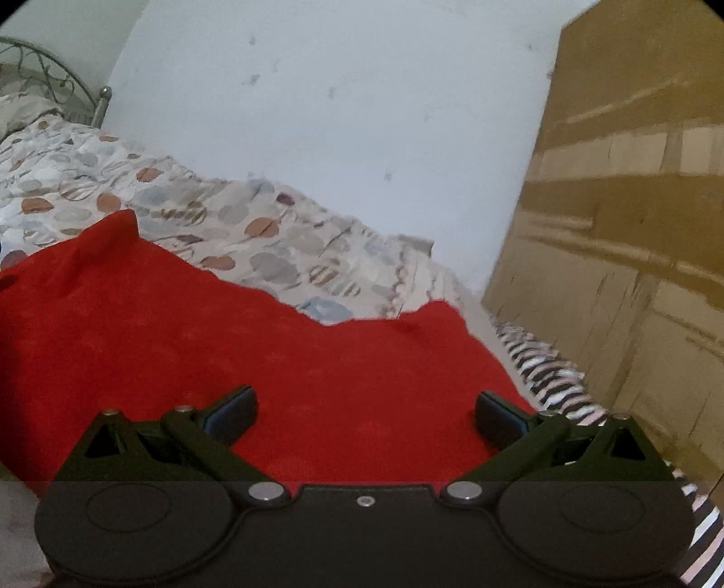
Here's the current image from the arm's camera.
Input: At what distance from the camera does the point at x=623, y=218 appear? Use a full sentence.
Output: Seen from the camera, the point at x=623, y=218 lies at a depth of 0.71 m.
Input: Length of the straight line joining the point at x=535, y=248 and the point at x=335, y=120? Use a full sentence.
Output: The segment joining the point at x=535, y=248 and the point at x=335, y=120 has a length of 1.02 m.
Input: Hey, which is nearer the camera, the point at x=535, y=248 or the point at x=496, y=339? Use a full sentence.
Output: Of the point at x=535, y=248 and the point at x=496, y=339, the shallower in depth is the point at x=496, y=339.
